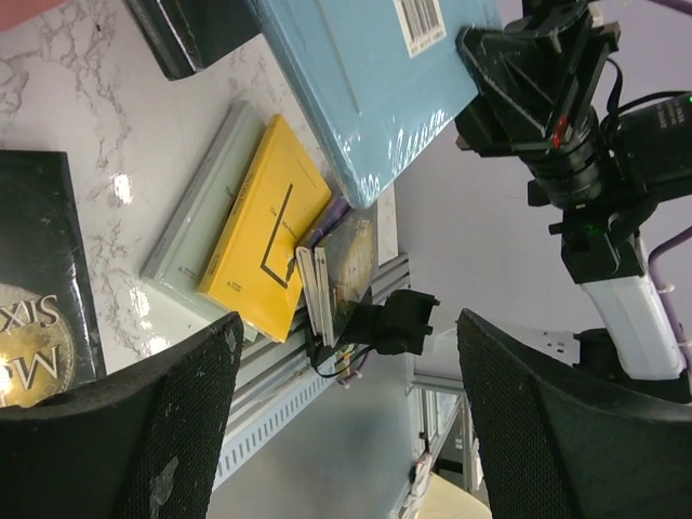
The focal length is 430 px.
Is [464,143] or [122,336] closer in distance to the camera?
[464,143]

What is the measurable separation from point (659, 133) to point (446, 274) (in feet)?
2.038

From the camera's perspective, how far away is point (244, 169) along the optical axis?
1.464 ft

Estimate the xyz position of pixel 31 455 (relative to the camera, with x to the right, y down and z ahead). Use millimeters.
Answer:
(-40, 24, 52)

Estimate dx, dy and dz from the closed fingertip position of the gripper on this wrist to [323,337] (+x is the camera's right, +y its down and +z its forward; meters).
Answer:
(-0.036, 0.085, 0.423)

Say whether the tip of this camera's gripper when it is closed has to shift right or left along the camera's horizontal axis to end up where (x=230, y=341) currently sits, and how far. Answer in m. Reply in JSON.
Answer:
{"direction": "left", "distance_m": 0.036}

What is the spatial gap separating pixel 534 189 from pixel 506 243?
46.3 centimetres

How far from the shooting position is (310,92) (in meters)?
0.159

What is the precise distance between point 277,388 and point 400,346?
0.564 feet

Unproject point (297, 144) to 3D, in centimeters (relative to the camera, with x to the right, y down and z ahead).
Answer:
(-6.4, -13.8, 50.0)

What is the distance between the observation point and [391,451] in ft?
2.842

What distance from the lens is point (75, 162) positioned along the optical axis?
31.5 centimetres

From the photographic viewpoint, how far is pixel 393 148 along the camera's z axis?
19.1 cm

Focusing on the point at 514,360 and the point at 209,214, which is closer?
the point at 514,360

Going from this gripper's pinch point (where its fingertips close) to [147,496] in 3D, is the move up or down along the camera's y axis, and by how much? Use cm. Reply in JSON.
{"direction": "down", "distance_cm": 2.6}

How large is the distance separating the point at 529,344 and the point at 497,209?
1.119ft

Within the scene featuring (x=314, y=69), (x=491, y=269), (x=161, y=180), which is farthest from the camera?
(x=491, y=269)

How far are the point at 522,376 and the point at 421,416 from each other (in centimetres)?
101.2

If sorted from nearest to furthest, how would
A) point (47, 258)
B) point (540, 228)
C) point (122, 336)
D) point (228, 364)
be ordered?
point (228, 364) → point (47, 258) → point (122, 336) → point (540, 228)

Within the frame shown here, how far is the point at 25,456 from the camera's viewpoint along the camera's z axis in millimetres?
51

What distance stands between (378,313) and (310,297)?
0.129 metres

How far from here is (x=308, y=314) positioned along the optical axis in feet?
1.841

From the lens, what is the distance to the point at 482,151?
0.954 feet

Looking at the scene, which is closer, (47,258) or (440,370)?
(47,258)

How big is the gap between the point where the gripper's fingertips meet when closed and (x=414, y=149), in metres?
0.094

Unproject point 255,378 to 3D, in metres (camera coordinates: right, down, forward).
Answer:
(-0.114, 0.140, 0.501)

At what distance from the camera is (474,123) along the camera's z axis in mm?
267
